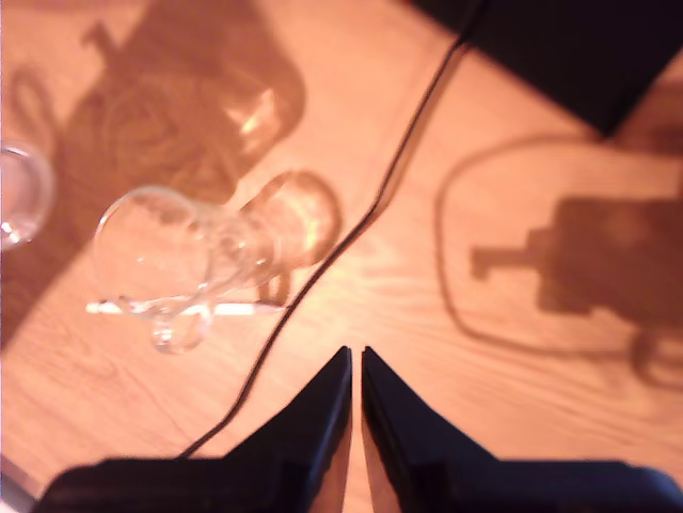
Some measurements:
Query: Camera distance of the spot at (x=6, y=41)?
Result: 37.1cm
Query: Estimate, in the real 3D scene, the distance from the spot at (x=229, y=311) to the spot at (x=6, y=41).
Result: 27.4cm
Query: The spot at (x=33, y=118) — depth?
Result: 36.9cm
Query: Estimate how far from the lens the spot at (x=491, y=124) is.
Result: 30.5cm
Query: Which is at less depth: the spot at (x=175, y=234) or the spot at (x=639, y=246)?
Result: the spot at (x=639, y=246)
Query: How much distance separates the camera from the spot at (x=229, y=311)?
Result: 33.9cm
Query: How far does the camera sit from the spot at (x=212, y=372)?
Result: 34.9cm
Query: Distance of the spot at (x=639, y=246) relative to the spot at (x=212, y=372)?
Result: 29.1cm
